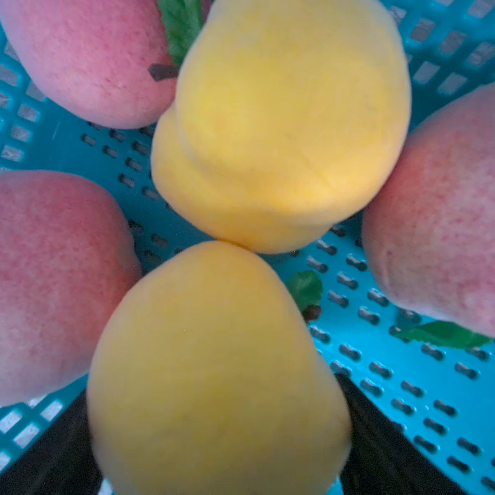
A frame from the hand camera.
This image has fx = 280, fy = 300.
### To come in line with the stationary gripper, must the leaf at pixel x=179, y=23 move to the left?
Nope

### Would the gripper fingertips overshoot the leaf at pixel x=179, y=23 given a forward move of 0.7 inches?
Nope

